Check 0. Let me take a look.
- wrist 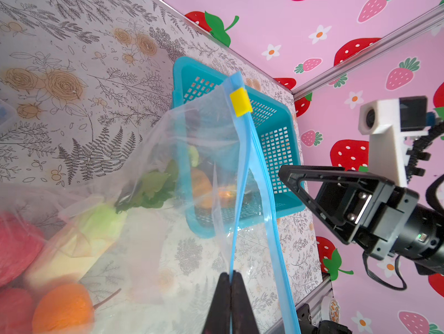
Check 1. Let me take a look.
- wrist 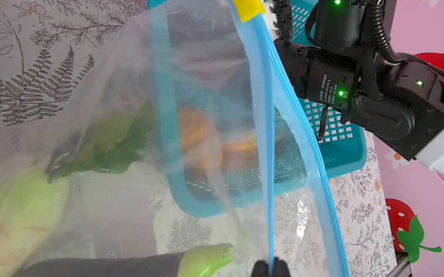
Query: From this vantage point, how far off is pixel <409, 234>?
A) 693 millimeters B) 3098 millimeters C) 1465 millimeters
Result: A
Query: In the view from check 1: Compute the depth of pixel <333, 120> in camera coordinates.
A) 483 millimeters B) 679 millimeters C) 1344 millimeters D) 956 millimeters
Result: A
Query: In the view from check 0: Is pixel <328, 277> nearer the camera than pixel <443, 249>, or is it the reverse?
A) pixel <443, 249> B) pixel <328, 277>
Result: A
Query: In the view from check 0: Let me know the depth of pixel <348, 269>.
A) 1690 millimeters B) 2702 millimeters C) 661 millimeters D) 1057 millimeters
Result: C
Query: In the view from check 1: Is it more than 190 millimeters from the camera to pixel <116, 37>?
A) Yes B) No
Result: A
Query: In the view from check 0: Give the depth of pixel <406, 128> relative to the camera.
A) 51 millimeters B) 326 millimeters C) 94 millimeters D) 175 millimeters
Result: D
